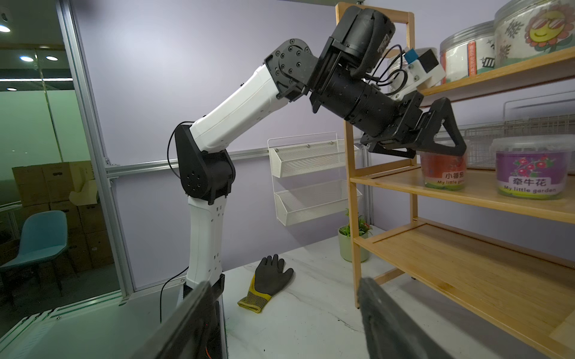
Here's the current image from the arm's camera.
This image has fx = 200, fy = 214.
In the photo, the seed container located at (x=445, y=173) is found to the right of the gripper.
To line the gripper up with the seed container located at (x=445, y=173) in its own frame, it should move 25 cm right and 5 cm down.
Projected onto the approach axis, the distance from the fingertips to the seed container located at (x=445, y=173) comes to 22 cm.
